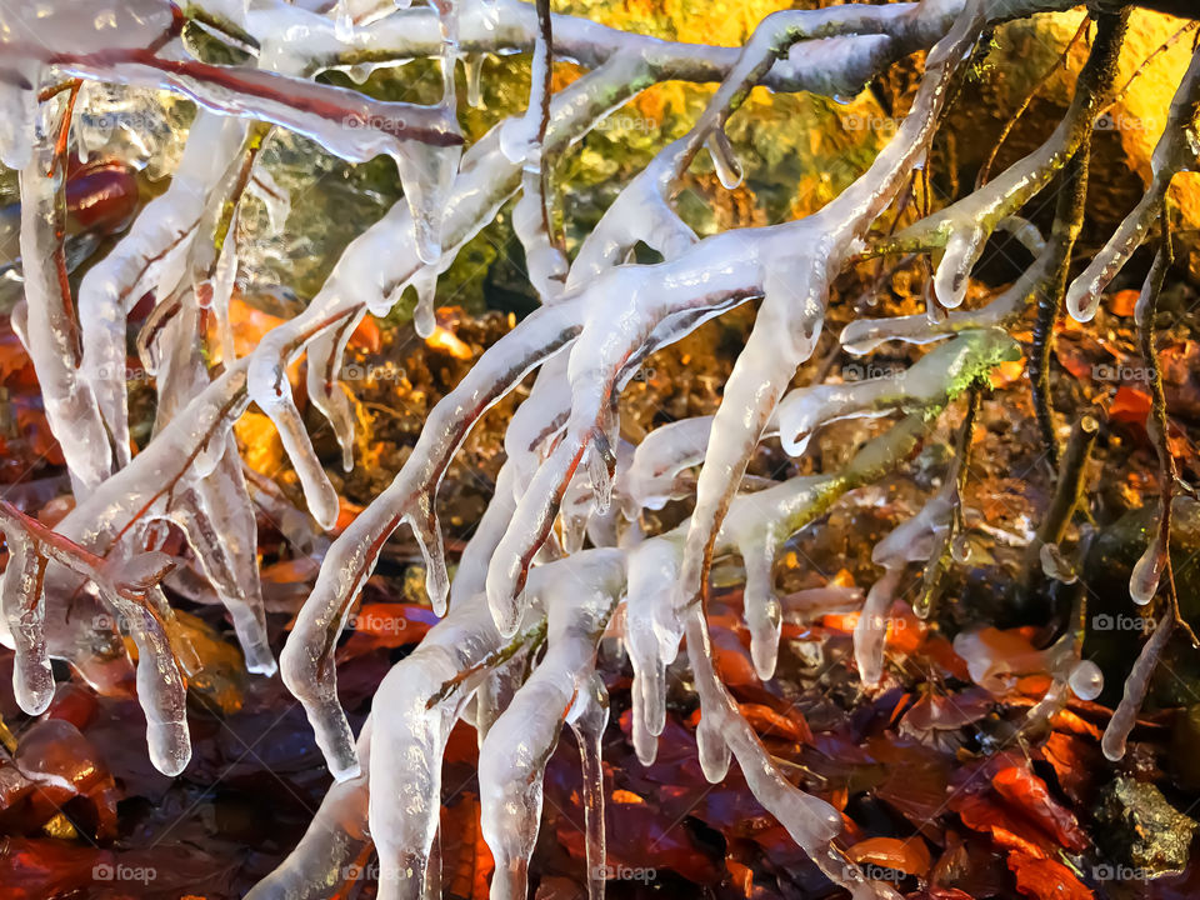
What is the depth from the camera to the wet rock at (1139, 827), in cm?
96.0
